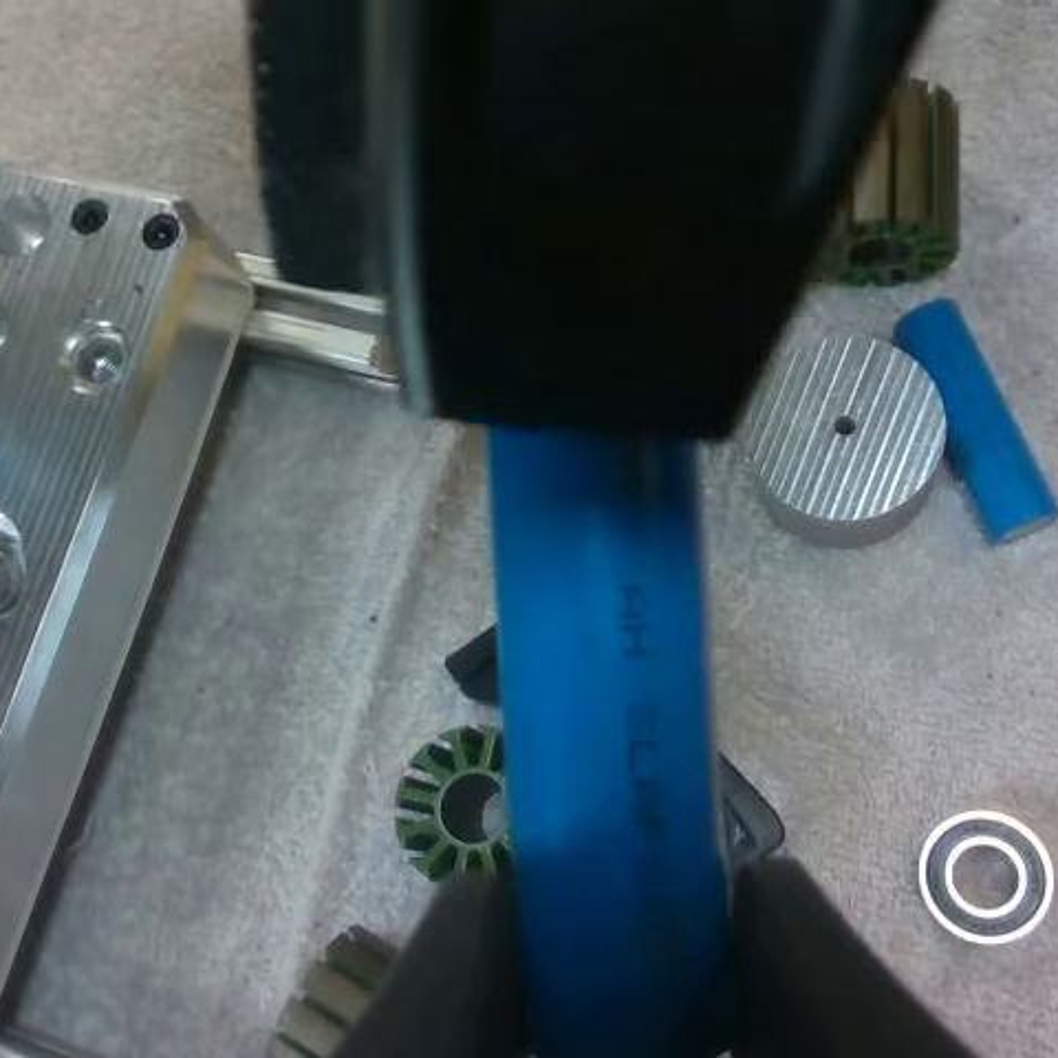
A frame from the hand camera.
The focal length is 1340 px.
Tell me if the round ribbed metal disc located at (845, 424) would slide into a 10 cm opening without touching the sides. Format: JSON
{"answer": true}
